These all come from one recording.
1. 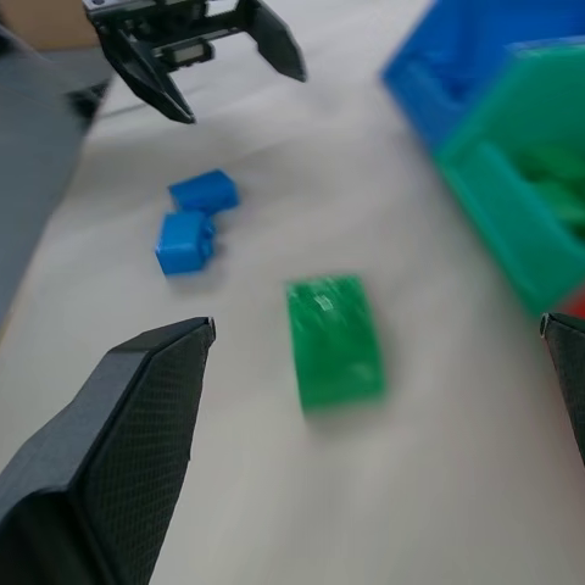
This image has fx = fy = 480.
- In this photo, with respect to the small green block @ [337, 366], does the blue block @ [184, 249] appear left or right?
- left
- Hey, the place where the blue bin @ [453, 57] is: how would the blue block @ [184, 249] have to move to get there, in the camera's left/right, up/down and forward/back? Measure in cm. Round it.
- right by 14 cm, up by 13 cm and forward by 9 cm
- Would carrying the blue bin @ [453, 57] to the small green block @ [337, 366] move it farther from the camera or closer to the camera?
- closer
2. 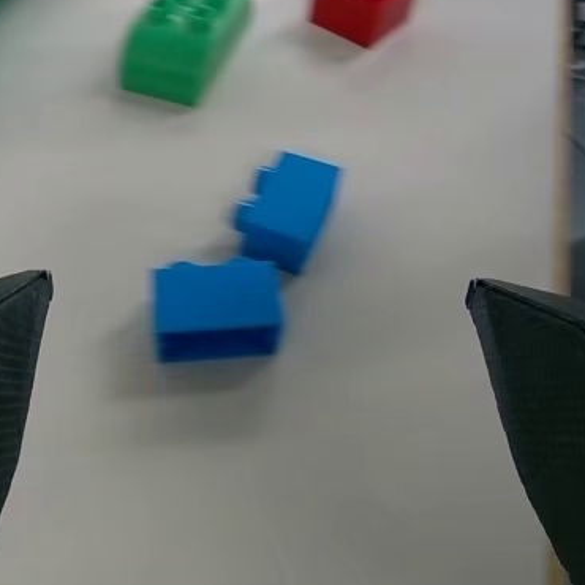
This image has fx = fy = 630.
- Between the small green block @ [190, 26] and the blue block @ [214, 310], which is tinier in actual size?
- the blue block
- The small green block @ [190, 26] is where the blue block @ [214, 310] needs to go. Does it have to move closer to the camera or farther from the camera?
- farther
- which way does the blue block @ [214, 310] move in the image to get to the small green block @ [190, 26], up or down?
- up
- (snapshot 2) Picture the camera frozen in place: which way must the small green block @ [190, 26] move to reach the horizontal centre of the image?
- right
